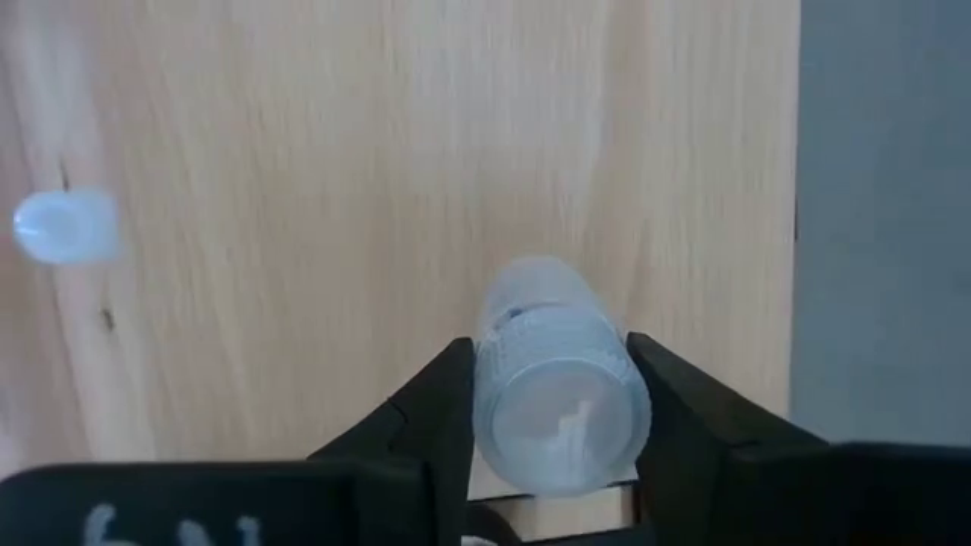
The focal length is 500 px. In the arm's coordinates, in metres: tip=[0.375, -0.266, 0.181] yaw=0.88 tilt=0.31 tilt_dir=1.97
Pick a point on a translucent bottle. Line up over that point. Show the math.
Translucent bottle: pixel (562, 411)
Spot straight below the gripper: (537, 358)
Error right in the image: about -0.006 m (as if seen from straight overhead; perspective puts the point's pixel right of the landing spot)
Error up in the image: about 0.001 m
Image right, in the arm's axes = (cos(yaw), sin(yaw)) = (cos(0.88), sin(0.88)) = (0.637, 0.771)
Image up, in the arm's axes = (-sin(yaw), cos(yaw)) = (-0.771, 0.637)
Move = error right * image right + error up * image up = -0.006 * (0.637, 0.771) + 0.001 * (-0.771, 0.637) = (-0.005, -0.004) m
New position = tip + move = (0.375, -0.266) + (-0.005, -0.004) = (0.370, -0.270) m
Distance to move = sqrt((-0.005)^2 + (-0.004)^2) = 0.006 m
Lined up already (within 0.02 m)? 0.006 < 0.02, so yes
